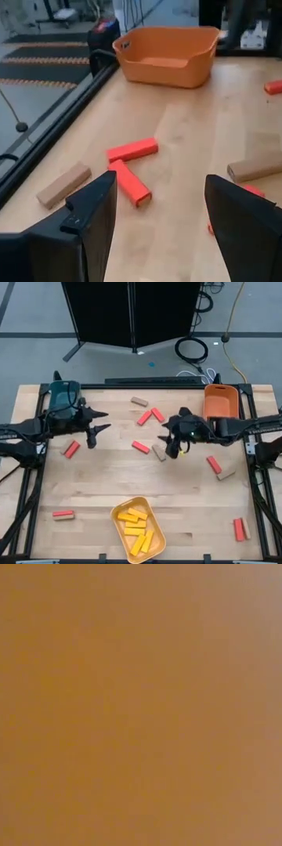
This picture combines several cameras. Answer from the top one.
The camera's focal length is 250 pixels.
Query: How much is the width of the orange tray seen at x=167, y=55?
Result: About 197 mm.
